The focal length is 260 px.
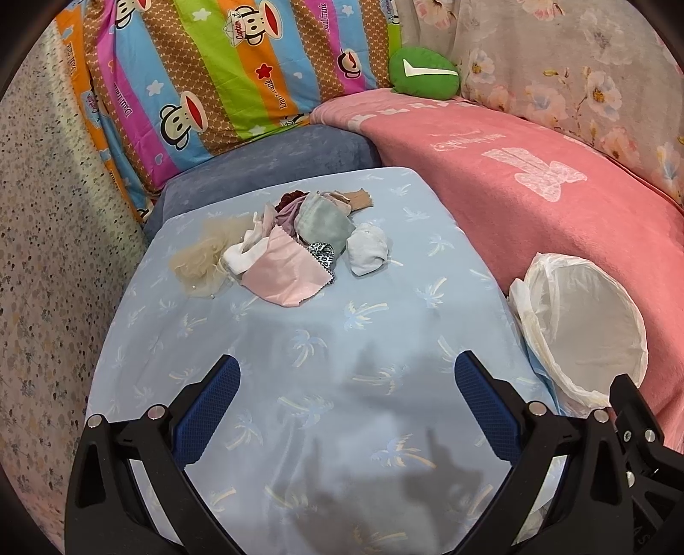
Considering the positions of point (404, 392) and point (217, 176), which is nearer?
point (404, 392)

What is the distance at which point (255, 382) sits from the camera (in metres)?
0.27

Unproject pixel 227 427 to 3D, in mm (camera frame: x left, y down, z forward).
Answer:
(130, 161, 230)

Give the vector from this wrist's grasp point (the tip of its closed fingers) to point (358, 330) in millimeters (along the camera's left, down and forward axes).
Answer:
(-13, 25, 170)

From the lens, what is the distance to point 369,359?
0.899 feet

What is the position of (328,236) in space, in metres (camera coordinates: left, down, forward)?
(0.028, -0.063, 0.382)

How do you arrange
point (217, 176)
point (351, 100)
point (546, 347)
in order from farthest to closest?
1. point (351, 100)
2. point (217, 176)
3. point (546, 347)

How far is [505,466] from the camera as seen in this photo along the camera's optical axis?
0.17 metres

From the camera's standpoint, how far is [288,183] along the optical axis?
1.911ft

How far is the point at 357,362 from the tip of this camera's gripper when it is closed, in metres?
0.15

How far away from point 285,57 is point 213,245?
0.88 metres

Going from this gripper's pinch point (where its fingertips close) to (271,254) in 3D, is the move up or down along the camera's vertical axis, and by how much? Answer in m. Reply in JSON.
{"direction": "up", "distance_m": 0.067}

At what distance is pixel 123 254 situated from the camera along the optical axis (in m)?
0.70

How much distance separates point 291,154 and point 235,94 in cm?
37.8

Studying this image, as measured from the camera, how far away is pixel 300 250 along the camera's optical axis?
13.28 inches

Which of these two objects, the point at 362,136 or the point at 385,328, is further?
the point at 362,136

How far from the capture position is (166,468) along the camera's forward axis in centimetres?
4.1

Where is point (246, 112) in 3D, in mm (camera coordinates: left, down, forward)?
(394, -653, 821)

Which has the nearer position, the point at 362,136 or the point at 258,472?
the point at 258,472

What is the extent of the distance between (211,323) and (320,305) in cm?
16.0

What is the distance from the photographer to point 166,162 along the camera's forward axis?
0.76 m

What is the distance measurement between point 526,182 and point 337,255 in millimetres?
400

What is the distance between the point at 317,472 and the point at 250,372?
0.14 meters

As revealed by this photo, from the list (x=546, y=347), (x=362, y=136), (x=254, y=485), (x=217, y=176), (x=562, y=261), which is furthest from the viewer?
(x=362, y=136)

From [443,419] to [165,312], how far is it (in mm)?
429

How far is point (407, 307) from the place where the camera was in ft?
1.03

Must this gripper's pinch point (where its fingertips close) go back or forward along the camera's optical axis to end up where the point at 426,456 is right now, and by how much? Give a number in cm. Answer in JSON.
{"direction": "forward", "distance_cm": 6.5}
